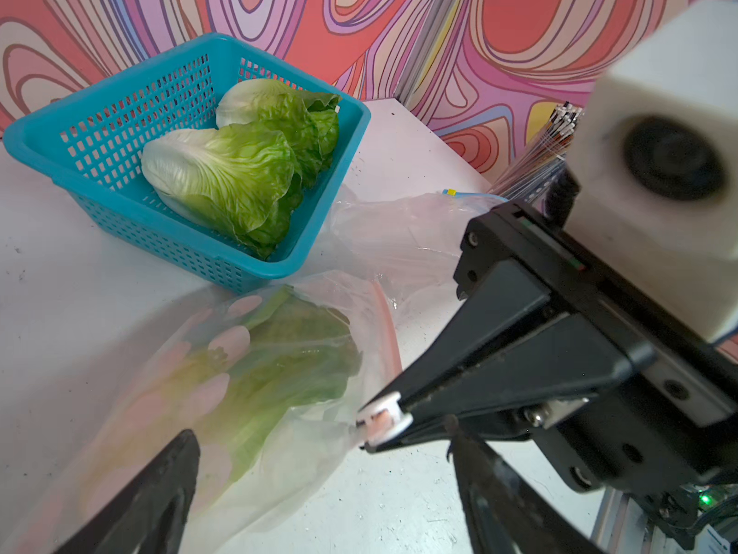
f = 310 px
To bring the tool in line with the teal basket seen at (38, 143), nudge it left.
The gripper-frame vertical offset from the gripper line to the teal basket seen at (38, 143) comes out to six centimetres up.
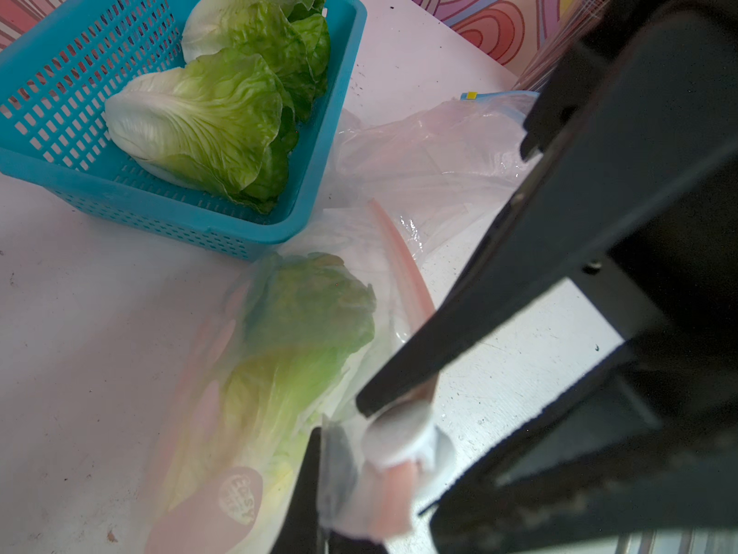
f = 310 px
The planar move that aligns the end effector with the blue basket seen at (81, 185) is sixteen centimetres to the left and four centimetres up.
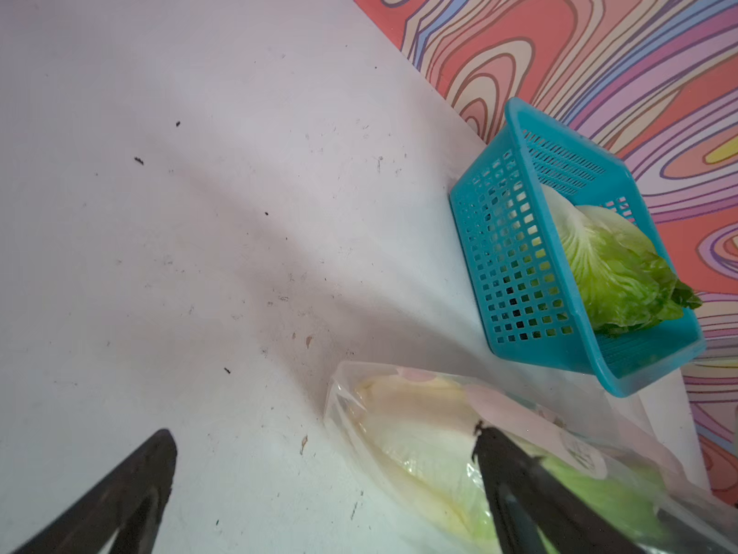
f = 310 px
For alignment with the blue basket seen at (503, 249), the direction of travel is right.
